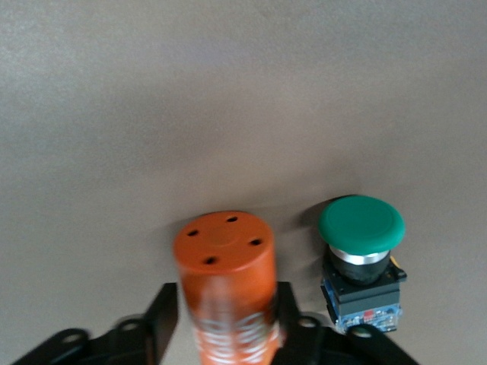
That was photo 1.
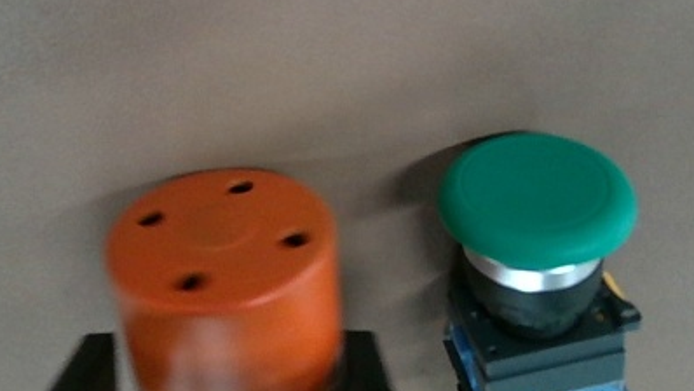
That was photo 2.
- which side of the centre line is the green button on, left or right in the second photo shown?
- Right.
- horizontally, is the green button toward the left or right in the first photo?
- Right.
